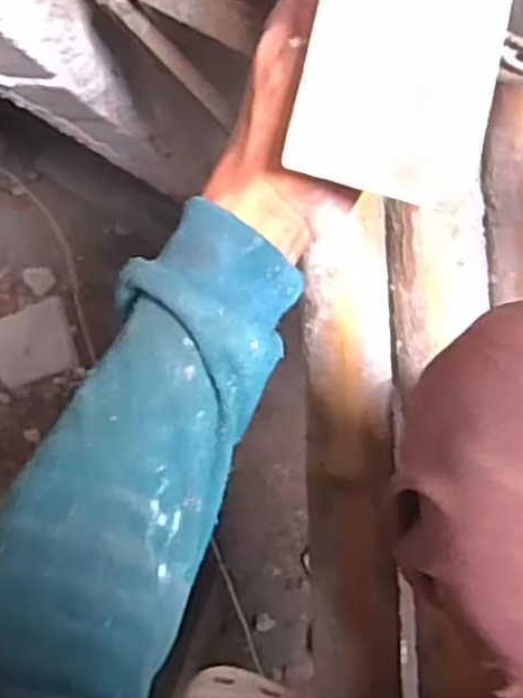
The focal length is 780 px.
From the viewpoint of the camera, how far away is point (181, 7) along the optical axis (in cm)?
68.9

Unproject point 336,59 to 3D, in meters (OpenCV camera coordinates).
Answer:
(0.027, -0.105, 0.276)

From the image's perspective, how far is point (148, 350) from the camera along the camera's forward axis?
30.9 cm

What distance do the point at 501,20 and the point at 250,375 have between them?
17.0cm

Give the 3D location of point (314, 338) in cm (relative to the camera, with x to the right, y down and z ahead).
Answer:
(4.2, -1.0, 62.7)

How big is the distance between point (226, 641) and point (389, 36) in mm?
644

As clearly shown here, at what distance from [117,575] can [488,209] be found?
0.430 meters

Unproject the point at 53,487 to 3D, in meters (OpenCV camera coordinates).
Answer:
(-0.077, 0.050, 0.299)

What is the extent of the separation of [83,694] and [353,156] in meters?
0.215

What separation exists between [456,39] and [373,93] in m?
0.039

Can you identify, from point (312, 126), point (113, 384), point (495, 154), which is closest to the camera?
point (312, 126)

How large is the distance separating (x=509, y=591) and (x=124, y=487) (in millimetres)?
144

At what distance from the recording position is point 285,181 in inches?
11.90

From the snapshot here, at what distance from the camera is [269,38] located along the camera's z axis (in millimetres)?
296

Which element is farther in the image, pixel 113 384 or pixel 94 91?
pixel 94 91

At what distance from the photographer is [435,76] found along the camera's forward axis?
0.949ft

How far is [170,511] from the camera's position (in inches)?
12.16

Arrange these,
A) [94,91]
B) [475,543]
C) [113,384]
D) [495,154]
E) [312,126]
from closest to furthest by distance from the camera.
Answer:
1. [475,543]
2. [312,126]
3. [113,384]
4. [495,154]
5. [94,91]

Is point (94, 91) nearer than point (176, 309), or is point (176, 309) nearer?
point (176, 309)

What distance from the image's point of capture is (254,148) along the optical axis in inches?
11.78

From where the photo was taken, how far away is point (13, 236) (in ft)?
6.665

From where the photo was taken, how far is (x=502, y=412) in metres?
0.225
